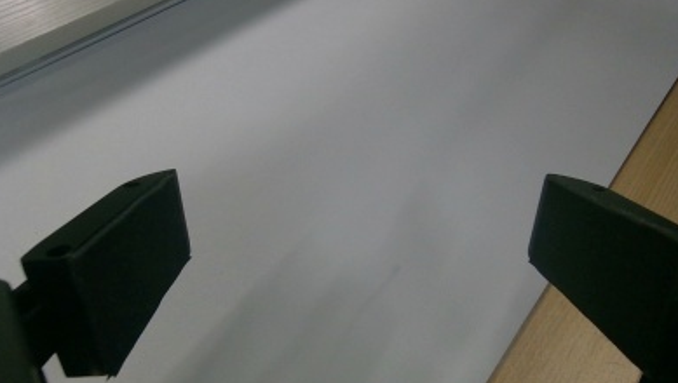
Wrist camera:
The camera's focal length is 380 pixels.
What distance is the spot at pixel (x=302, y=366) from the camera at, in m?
0.120

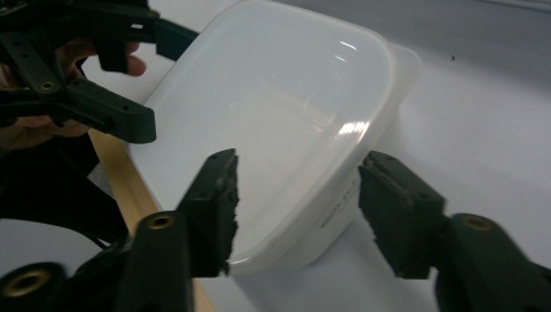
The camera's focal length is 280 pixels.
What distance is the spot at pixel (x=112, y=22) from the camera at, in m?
0.173

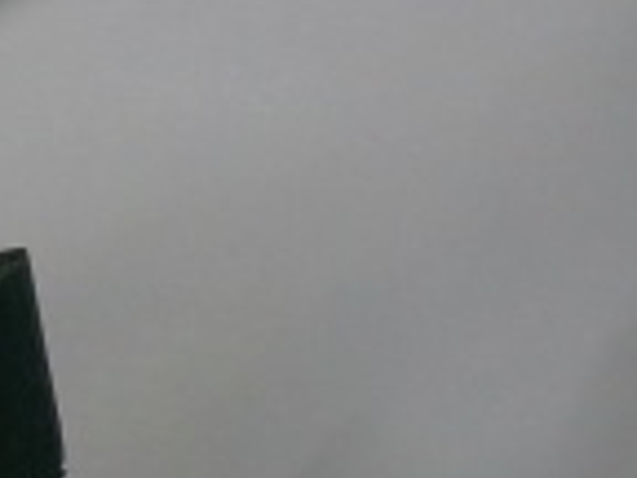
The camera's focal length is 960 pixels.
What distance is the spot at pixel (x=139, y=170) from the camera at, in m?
0.175

